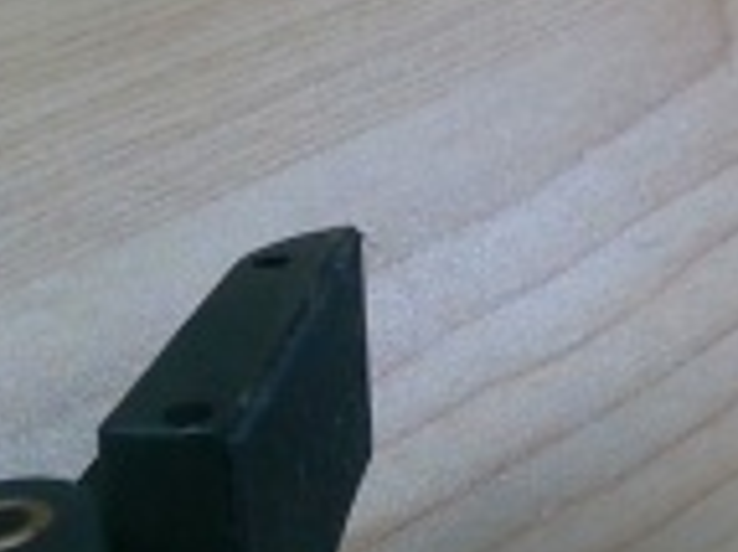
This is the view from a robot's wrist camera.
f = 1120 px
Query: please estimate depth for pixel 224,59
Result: It's about 15.5 cm away.
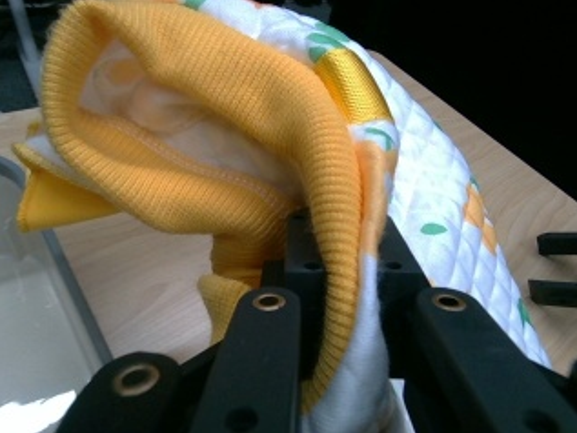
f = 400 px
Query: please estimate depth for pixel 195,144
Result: It's about 10.6 cm away.
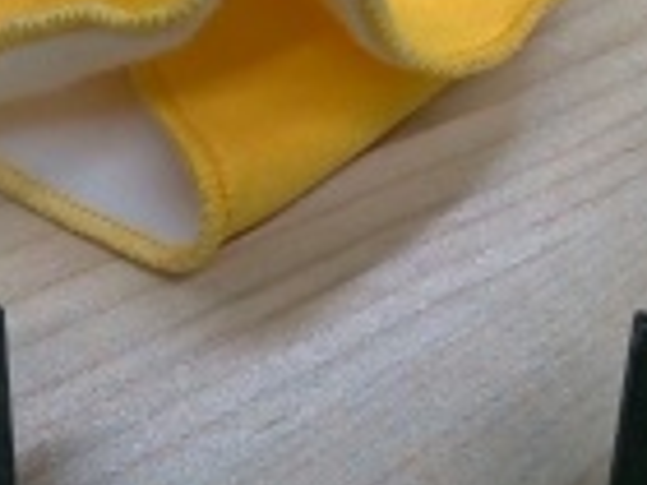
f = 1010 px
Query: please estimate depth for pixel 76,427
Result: It's about 10.6 cm away.
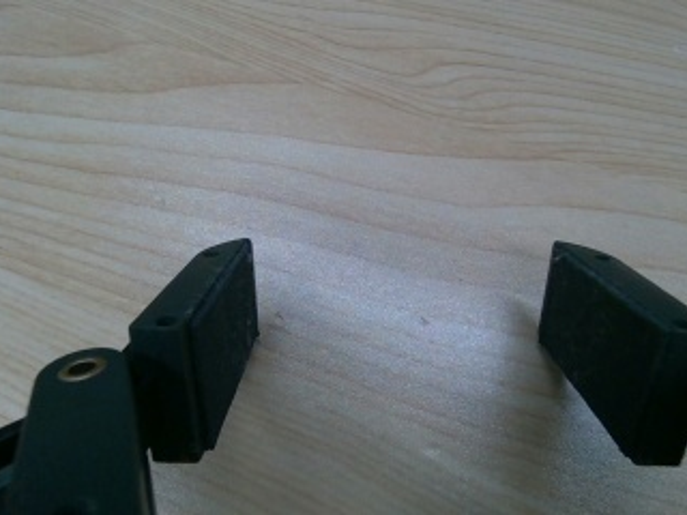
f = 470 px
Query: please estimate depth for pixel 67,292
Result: It's about 11.2 cm away.
